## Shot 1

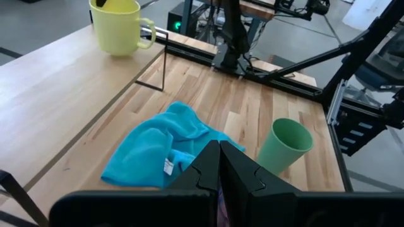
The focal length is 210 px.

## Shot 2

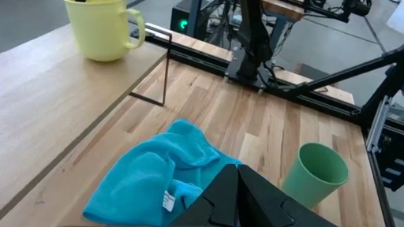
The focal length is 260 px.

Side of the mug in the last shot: left.
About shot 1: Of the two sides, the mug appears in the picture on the left.
